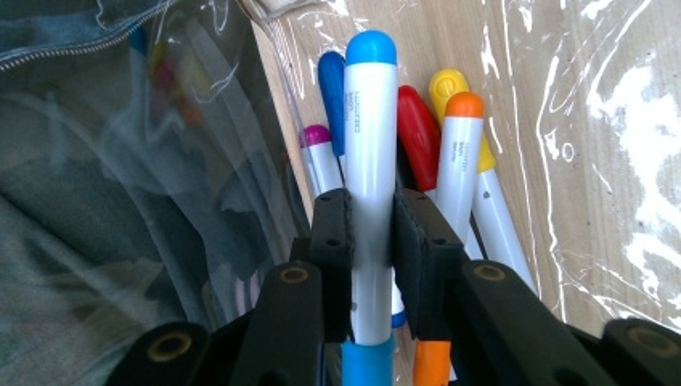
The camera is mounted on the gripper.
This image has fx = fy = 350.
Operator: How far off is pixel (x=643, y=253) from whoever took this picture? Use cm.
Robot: 15.2 centimetres
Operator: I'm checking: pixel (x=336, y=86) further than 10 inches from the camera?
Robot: no
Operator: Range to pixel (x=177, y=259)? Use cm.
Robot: 20.9 centimetres
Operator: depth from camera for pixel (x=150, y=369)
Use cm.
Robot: 5.1 centimetres
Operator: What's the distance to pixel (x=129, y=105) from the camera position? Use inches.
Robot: 8.5 inches
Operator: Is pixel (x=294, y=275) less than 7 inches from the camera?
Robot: yes
